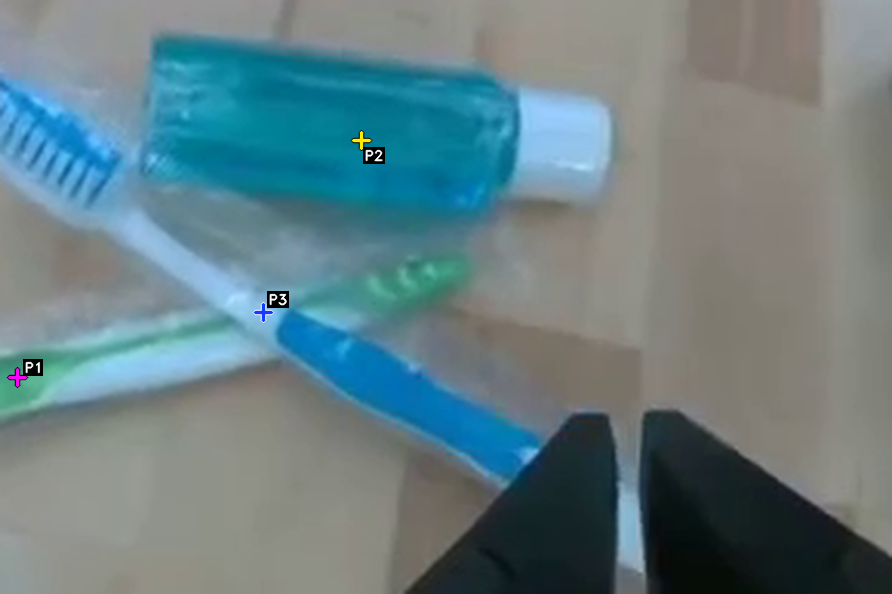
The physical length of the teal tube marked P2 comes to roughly 8.9 cm.
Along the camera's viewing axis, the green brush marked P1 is 16.6 cm out.
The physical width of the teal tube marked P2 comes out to 3.0 cm.
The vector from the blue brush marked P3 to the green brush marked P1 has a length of 4.1 cm.
